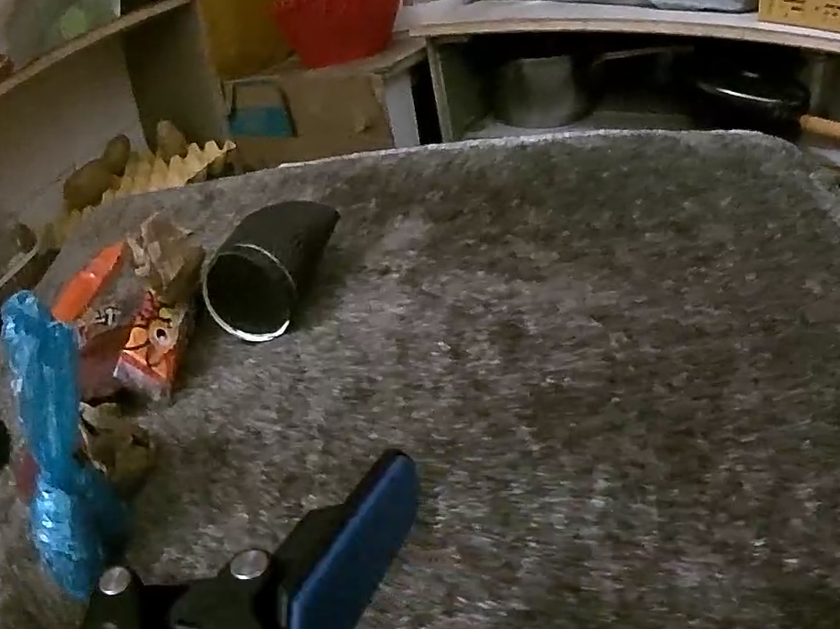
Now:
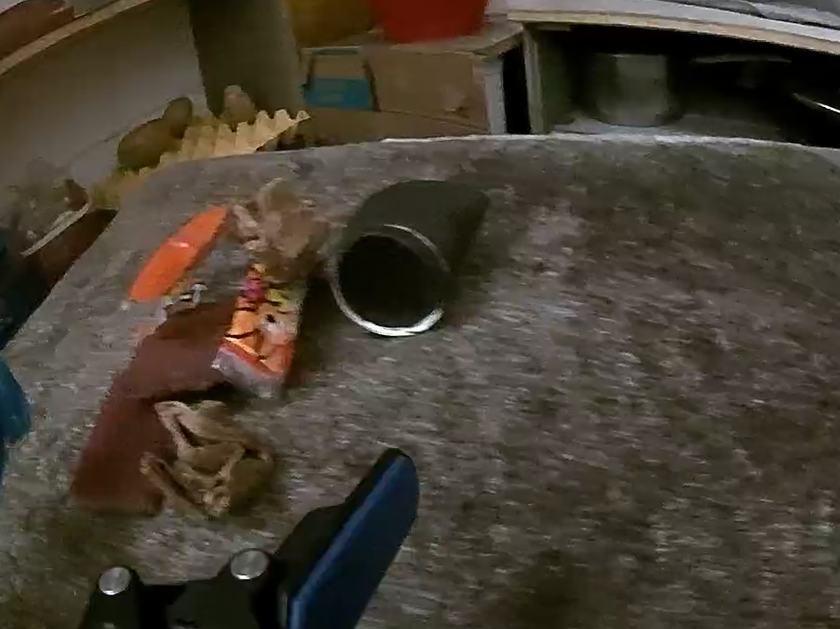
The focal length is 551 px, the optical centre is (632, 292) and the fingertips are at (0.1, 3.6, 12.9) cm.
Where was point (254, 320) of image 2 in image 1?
[146, 334]
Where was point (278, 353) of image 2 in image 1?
[164, 361]
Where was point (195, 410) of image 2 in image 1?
[95, 408]
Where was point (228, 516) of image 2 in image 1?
[119, 496]
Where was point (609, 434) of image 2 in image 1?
[410, 415]
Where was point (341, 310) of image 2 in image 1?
[216, 321]
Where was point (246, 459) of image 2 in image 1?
[134, 446]
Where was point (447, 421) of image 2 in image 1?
[286, 410]
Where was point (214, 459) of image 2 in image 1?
[108, 447]
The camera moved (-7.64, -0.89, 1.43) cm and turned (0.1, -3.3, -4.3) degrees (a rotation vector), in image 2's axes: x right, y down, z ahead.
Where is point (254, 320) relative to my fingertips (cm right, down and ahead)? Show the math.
In image 1: (146, 334)
Lens distortion: too large to triangulate
Estimated depth ≈ 20.7 cm
Right of the camera ≈ -17.2 cm
Down from the camera ≈ 1.3 cm
From the fingertips = (right, down, depth) − fingertips = (-17.2, 1.3, 20.7) − (0.1, 3.6, 12.9) = (-17.3, -2.3, 7.8) cm
If I closed now, would that point be between the fingertips? no
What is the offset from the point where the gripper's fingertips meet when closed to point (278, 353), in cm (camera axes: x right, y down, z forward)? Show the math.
In image 1: (164, 361)
Lens distortion: too large to triangulate
Estimated depth ≈ 20.8 cm
Right of the camera ≈ -15.8 cm
Down from the camera ≈ 2.7 cm
From the fingertips = (right, down, depth) − fingertips = (-15.8, 2.7, 20.8) − (0.1, 3.6, 12.9) = (-15.9, -0.9, 7.9) cm
If I closed now, would that point be between the fingertips? no
